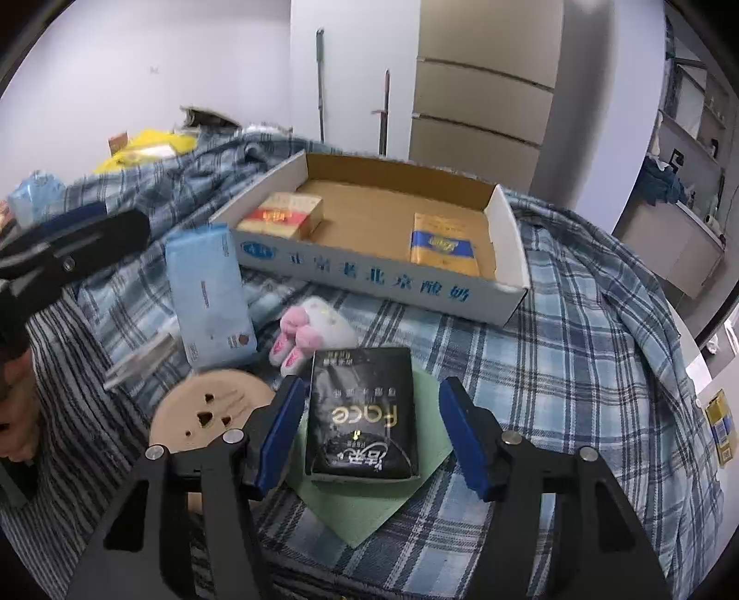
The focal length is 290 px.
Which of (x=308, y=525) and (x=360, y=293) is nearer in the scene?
(x=308, y=525)

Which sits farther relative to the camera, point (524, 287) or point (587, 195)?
point (587, 195)

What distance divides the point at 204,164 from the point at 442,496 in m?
0.483

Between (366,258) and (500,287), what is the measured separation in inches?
3.42

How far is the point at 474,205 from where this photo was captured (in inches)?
11.94

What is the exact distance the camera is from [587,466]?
0.052 m

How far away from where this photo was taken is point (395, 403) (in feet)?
0.383

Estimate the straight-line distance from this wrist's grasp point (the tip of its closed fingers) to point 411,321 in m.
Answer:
0.075

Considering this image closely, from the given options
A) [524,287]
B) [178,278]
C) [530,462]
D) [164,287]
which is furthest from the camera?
[164,287]

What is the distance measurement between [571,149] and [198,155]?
1534 millimetres

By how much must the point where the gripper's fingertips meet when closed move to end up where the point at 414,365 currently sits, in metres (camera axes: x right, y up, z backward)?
(0.025, 0.005, -0.026)

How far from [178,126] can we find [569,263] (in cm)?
82.9

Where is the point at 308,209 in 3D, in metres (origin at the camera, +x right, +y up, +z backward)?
(-0.053, 0.088, -0.239)

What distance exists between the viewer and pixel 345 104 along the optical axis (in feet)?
4.538

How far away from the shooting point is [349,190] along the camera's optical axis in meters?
0.316

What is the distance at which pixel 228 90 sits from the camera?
201.5 cm

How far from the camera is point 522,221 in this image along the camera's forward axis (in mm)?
309

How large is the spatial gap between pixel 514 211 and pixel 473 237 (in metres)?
0.108

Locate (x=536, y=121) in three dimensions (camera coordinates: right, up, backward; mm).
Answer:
(618, 686, -737)

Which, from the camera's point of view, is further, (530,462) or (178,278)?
(178,278)

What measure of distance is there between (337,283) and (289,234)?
0.056m

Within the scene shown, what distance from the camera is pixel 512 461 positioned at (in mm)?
63

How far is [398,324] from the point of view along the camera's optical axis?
0.625ft

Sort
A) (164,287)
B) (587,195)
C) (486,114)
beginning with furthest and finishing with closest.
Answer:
(587,195) > (486,114) > (164,287)

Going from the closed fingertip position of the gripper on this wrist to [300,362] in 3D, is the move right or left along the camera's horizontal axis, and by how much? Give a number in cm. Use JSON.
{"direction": "left", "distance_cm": 3.9}

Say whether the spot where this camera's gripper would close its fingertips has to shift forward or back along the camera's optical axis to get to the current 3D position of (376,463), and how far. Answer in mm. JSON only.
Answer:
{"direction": "back", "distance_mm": 27}

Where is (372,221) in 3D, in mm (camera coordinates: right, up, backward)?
(4, 85, -272)
